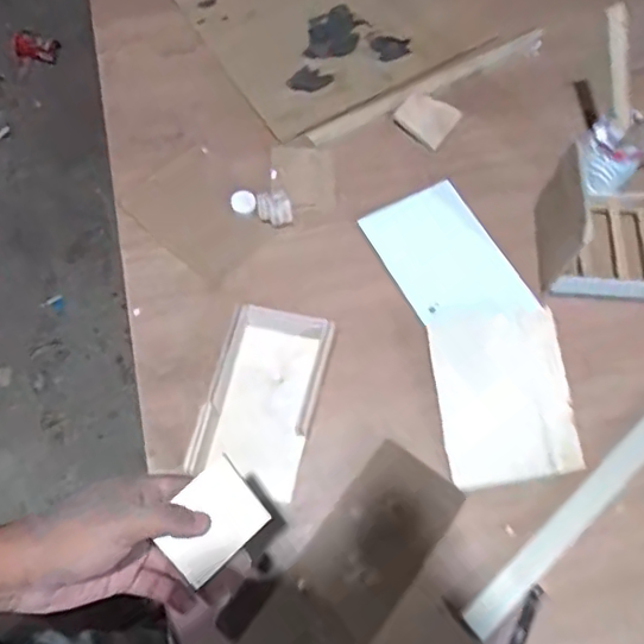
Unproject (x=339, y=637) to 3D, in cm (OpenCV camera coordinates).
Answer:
(1.5, 27.5, 58.3)

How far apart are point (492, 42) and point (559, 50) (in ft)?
0.280

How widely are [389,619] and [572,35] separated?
0.751 metres

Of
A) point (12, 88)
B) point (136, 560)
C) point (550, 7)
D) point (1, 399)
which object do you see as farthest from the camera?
point (12, 88)

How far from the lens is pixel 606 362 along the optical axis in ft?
2.278

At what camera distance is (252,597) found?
1.963 feet

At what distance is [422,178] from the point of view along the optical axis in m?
0.790

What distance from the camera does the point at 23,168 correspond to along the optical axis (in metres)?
1.626

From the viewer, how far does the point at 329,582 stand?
59.9 cm

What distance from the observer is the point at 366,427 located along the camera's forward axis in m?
0.652

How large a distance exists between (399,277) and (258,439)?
0.228 m

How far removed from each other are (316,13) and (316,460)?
23.21 inches

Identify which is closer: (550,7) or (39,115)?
(550,7)

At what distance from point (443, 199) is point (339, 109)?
0.180 meters

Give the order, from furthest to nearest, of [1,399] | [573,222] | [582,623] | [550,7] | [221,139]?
[1,399]
[550,7]
[221,139]
[573,222]
[582,623]

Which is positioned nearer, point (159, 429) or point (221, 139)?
point (159, 429)

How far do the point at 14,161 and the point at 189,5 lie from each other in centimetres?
94.7

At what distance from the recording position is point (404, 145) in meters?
0.798

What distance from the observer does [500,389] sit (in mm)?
669

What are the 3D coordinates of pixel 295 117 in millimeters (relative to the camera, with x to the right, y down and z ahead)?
(-32, -248, 809)

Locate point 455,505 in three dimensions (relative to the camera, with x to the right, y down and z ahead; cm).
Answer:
(12.6, 17.3, 63.0)

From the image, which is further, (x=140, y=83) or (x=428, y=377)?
(x=140, y=83)

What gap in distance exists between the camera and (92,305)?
58.02 inches
